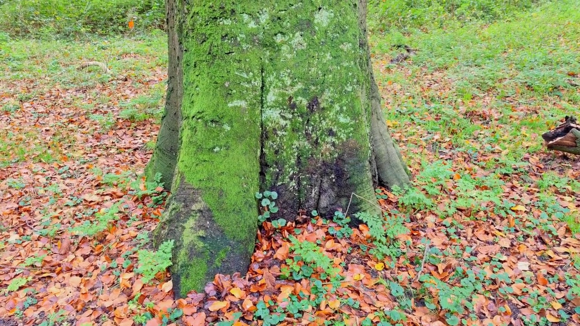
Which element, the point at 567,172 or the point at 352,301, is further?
the point at 567,172

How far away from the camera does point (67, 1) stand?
14578 mm

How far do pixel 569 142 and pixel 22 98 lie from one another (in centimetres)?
953

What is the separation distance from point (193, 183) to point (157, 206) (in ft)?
3.36

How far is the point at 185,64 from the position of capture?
9.59ft

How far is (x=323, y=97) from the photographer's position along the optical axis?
2.91m

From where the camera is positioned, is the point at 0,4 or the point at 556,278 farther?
the point at 0,4

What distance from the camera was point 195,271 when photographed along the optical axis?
253 cm

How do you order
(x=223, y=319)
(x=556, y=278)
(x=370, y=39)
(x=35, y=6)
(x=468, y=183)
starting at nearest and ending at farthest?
(x=223, y=319) < (x=556, y=278) < (x=468, y=183) < (x=370, y=39) < (x=35, y=6)

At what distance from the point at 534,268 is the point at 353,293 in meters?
1.66

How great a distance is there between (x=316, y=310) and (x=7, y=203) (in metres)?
3.76

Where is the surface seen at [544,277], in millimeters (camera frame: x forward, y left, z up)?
(2867, -2124, -953)

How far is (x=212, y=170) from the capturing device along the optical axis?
275cm

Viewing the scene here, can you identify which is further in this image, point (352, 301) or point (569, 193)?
point (569, 193)

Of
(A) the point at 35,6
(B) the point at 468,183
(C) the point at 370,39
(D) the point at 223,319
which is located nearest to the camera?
(D) the point at 223,319

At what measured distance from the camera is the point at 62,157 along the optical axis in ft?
15.9

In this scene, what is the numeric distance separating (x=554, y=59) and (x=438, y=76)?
237 centimetres

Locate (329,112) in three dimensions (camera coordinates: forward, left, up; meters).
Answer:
(2.95, -0.34, 0.43)

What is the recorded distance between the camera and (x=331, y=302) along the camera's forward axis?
2.46 meters

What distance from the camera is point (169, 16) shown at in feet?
10.7

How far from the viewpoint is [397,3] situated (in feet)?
44.4

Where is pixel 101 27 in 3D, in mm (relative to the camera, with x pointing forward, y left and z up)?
(13938, 7643, 5478)

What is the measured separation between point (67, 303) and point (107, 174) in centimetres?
196
